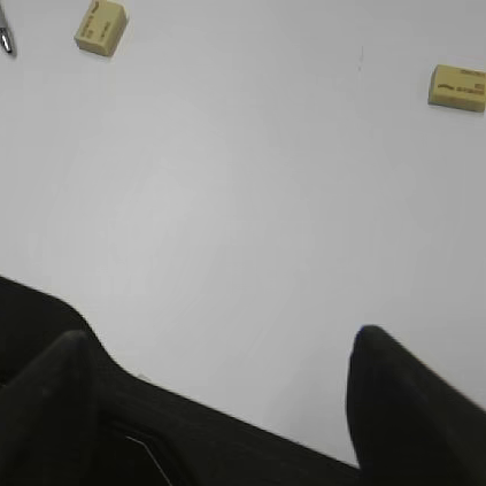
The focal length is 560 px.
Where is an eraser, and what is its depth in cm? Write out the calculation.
Pixel: (462, 89)
Opposite edges: (456, 107), (462, 69)
Apparent size = √((462 - 456)² + (107 - 69)²) = 38 px
Physical size ≈ 2.2 cm
Distance = focal length · physical size / apparent size = 560 · 2.2 / 38 = 32.4 cm
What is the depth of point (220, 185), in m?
0.336
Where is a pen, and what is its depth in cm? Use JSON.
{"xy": [2, 31], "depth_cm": 36.1}
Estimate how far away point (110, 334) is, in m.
0.314
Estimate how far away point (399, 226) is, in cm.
32.6
